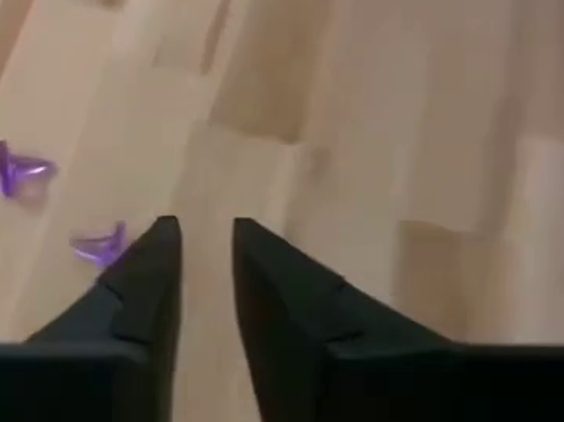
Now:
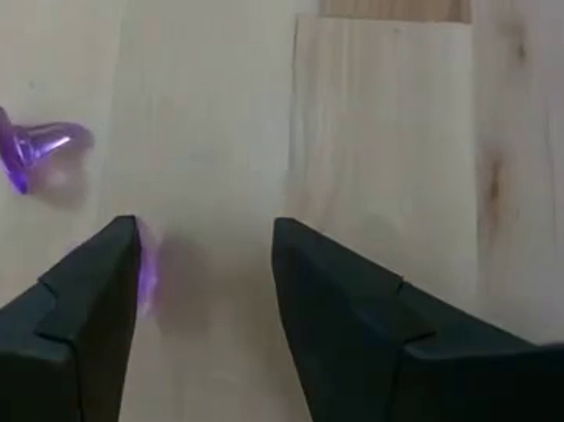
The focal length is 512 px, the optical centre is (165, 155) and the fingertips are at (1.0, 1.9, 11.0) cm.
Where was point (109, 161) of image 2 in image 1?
[66, 187]
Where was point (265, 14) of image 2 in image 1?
[177, 116]
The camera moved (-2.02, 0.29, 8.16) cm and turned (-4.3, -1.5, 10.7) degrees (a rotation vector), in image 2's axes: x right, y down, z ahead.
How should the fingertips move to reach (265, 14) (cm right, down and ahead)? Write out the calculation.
In image 1: (177, 116)
Lens distortion: small
Corrected for the turn = (177, 116) rotated by (4.3, 1.5, -10.7) degrees = (179, 74)
Parallax in x = 179 - 265 = -86 px
Pixels from centre = 179 - 165 = 14 px
Depth = (focal length * move right - pixels from centre * move ahead) / parallax = (512 * (-2.02) - 14 * 8.16) / (-86) = (-1034.24 - 114.24) / (-86) = -1148.48 / (-86) = 13.4 cm
Right of the camera = (x - centre x) * depth / focal length = (265 - 165) * 13.4 / 512 = 2.6 cm
Down from the camera = (y - centre y) * depth / focal length = (14 - 155) * 13.4 / 512 = -3.7 cm
Offset = (right, down, depth) - fingertips = (2.6, -3.7, 13.4) - (1.0, 1.9, 11.0) = (1.6, -5.6, 2.4) cm
Is that point where the fingertips would close? no
